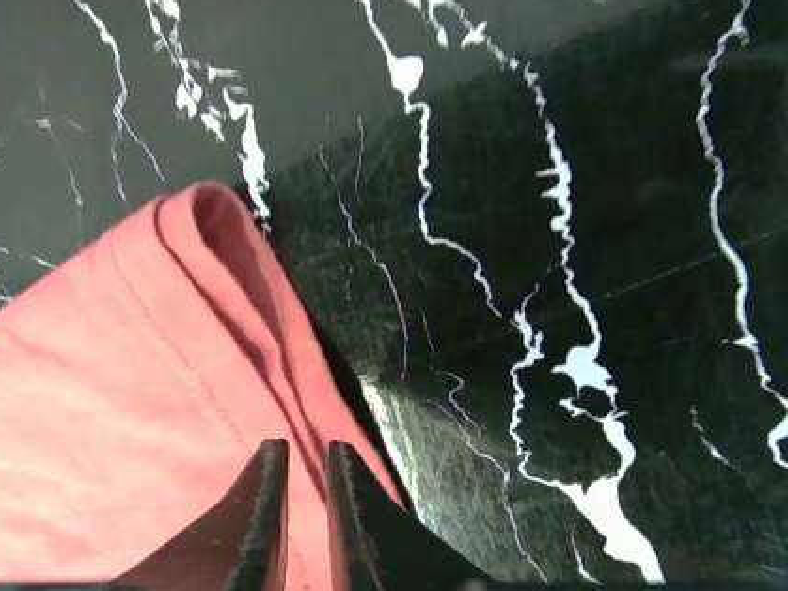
Question: Along the direction of approach, how far does the t-shirt located at 81,448 lie ahead of the tips (cm)?
Answer: 3.2 centimetres

Question: State whether the t-shirt located at 81,448 appears left or right of the gripper.
Answer: left

